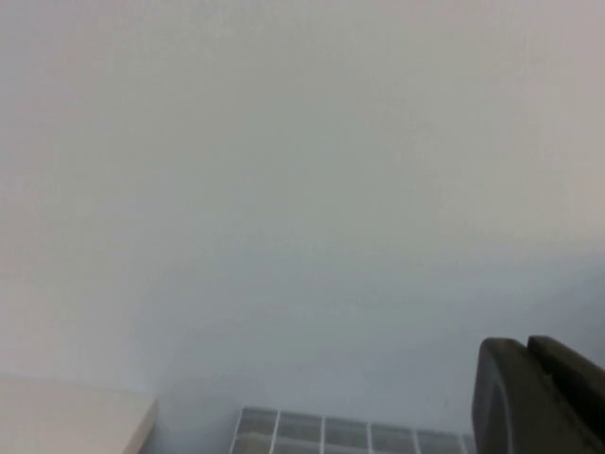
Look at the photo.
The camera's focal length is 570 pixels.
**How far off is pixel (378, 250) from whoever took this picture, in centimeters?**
54.8

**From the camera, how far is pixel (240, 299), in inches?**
22.3

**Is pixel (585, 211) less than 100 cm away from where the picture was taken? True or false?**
True

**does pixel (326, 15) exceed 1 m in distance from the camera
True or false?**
False

